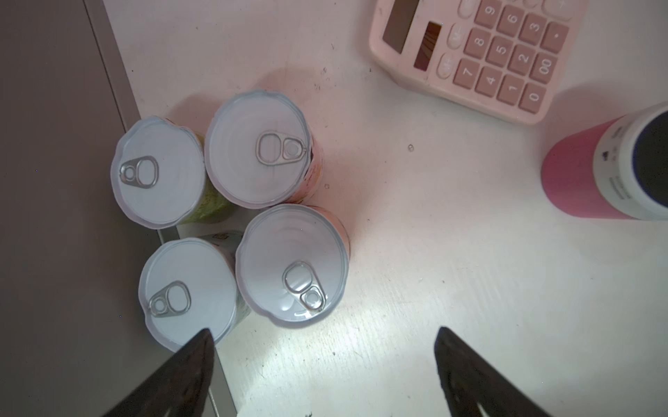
> how much further is point column 435, row 112 than point column 271, row 271 from the cam
In millimetres, please. Roughly is fine. Reply in plain English.
Looks like 43 mm.
> Does point column 530, row 79 lie beyond 86 mm of the camera? True or false?
True.
> What's the camera's distance to point column 183, row 200 (millimetres)? Roughly is fine. Reply in plain English.
165 mm, roughly.
> Please compute the straight-line distance between point column 271, row 271 and point column 530, row 79. In millimetres, please. Roughly is fine. Reply in plain English.
About 228 mm.
> From where the camera stands, is point column 74, row 216 or point column 269, row 83 closer? Reply in plain English.
Going with point column 74, row 216.
> How much is the distance from point column 183, row 200 to point column 74, row 216 (millimetres)? Roughly is fine. Reply in plain English.
They're about 68 mm apart.
